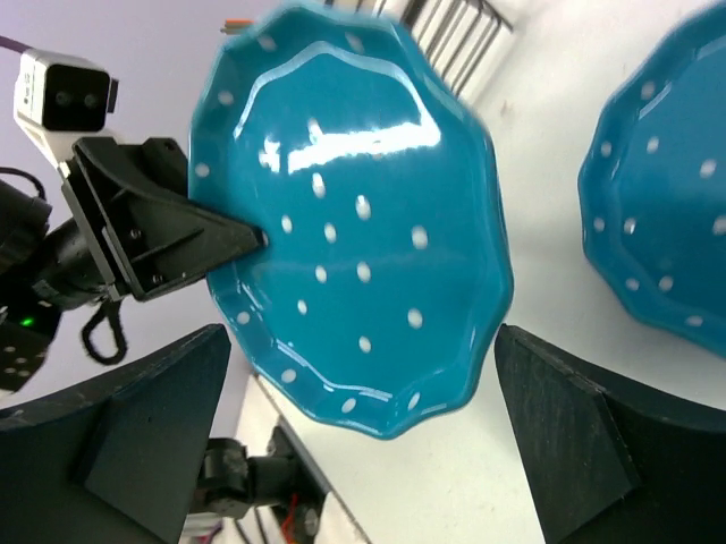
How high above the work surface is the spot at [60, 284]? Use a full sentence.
The spot at [60, 284] is 11.9 in above the work surface.
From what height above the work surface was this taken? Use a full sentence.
The camera is 10.9 in above the work surface.
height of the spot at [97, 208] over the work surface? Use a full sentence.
The spot at [97, 208] is 11.4 in above the work surface.
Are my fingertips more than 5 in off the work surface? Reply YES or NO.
YES.
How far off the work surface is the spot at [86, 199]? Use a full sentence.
The spot at [86, 199] is 11.6 in above the work surface.
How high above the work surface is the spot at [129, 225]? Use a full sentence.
The spot at [129, 225] is 10.7 in above the work surface.
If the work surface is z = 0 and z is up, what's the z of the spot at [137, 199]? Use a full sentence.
The spot at [137, 199] is 10.6 in above the work surface.
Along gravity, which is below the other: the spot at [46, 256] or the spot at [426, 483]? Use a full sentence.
The one that's lower is the spot at [426, 483].
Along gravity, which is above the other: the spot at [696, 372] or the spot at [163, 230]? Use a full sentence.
The one that's higher is the spot at [163, 230].
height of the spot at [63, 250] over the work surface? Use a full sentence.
The spot at [63, 250] is 12.0 in above the work surface.
